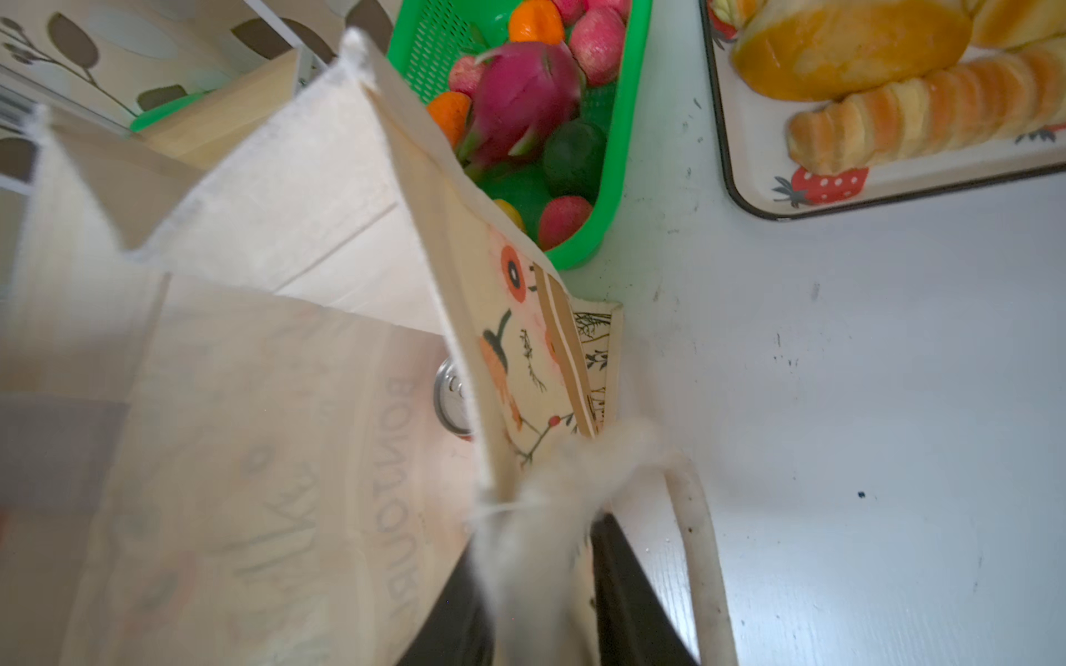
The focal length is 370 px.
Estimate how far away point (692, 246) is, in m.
0.32
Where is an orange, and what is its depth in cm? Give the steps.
Location: (534, 24)
Endpoints: (509, 22), (562, 22)
Span in pixels = 562 − 509 = 53 px
True span ≈ 5.4 cm
Distance from the camera = focal length × true span ÷ span in pixels = 370 × 5.4 ÷ 53 = 37.7 cm
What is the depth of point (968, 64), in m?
0.26
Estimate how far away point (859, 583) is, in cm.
24.0
